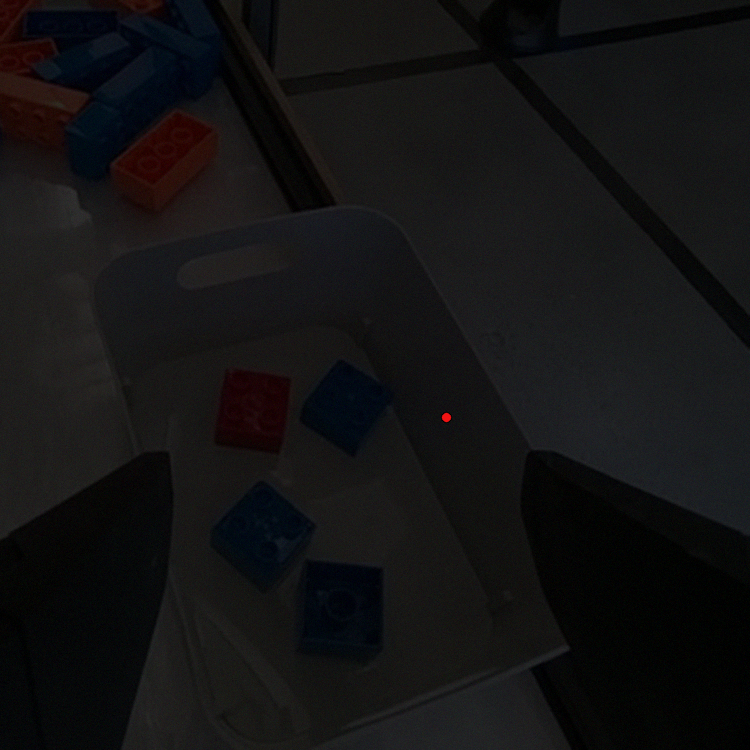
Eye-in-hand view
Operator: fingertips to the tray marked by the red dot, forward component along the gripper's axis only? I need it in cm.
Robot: approximately 17 cm
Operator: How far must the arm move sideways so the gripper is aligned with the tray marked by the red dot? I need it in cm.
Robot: right: 6 cm
